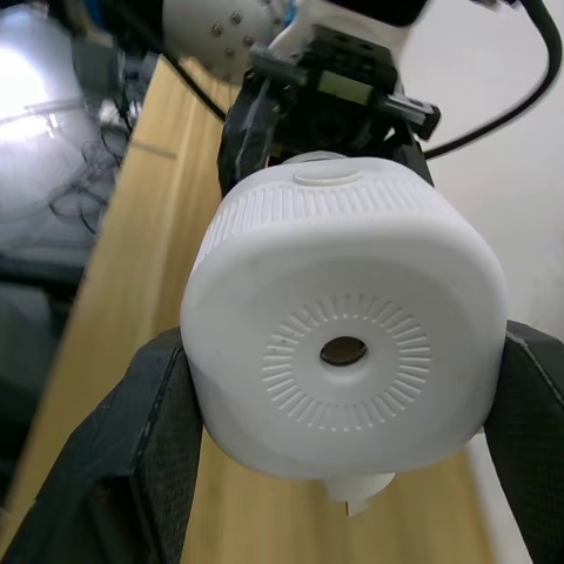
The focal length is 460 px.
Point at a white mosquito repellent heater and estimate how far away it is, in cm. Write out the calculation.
Pixel: (343, 320)
Edge pixels: (194, 268), (496, 378)
Apparent size = sqrt((496 - 194)^2 + (378 - 268)^2) = 321 px
Physical size: about 5.9 cm
Depth = focal length * physical size / apparent size = 460 * 5.9 / 321 = 8.5 cm
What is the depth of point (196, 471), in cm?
8.5
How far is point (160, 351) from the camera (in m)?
0.083
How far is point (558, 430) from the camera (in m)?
0.066
